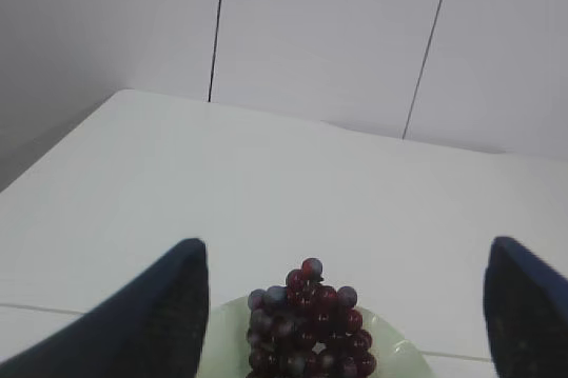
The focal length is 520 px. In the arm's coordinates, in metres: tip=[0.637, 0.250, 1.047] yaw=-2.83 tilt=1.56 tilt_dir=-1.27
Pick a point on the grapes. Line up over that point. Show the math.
Grapes: pixel (315, 334)
Where the gripper would land: below the picture
Error right in the picture ~ 0.027 m
Error up in the picture ~ 0.205 m
Picture right, in the arm's axes = (cos(yaw), sin(yaw)) = (cos(-2.83), sin(-2.83)) = (-0.952, -0.307)
Picture up, in the arm's axes = (-sin(yaw), cos(yaw)) = (0.307, -0.952)
Move = error right * picture right + error up * picture up = 0.027 * (-0.952, -0.307) + 0.205 * (0.307, -0.952) = (0.037, -0.203) m
New position = tip + move = (0.637, 0.250) + (0.037, -0.203) = (0.674, 0.047) m
Distance to move = sqrt(0.037**2 + (-0.203)**2) = 0.206 m
Lined up already (within 0.02 m)? 0.206 >= 0.02, so no
